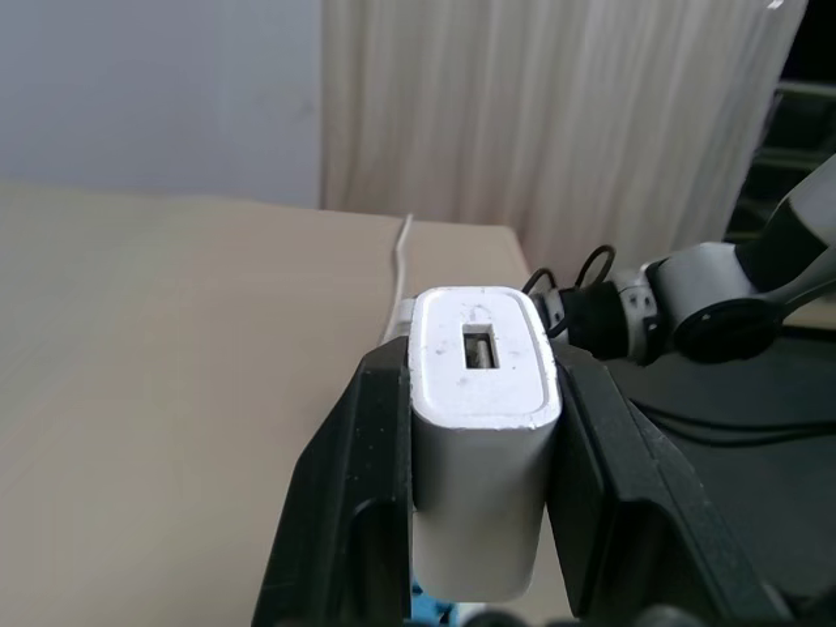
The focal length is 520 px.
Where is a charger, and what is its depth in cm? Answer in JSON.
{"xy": [482, 430], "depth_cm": 6.9}
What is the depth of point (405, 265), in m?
0.618
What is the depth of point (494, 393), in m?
0.073
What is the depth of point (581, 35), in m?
1.384
